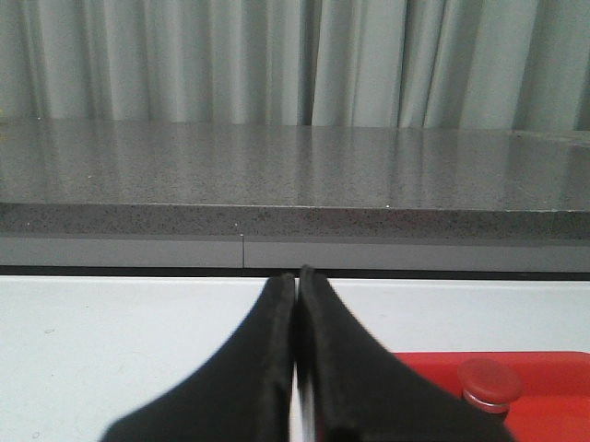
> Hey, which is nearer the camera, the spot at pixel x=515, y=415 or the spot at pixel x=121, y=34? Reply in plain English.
The spot at pixel x=515, y=415.
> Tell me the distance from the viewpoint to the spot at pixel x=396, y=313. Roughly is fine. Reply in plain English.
It's 504 millimeters away.
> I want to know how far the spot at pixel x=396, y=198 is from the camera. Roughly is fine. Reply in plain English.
It's 581 millimeters away.
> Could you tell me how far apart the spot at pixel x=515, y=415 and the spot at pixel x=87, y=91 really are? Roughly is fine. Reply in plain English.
It comes to 1065 millimeters.
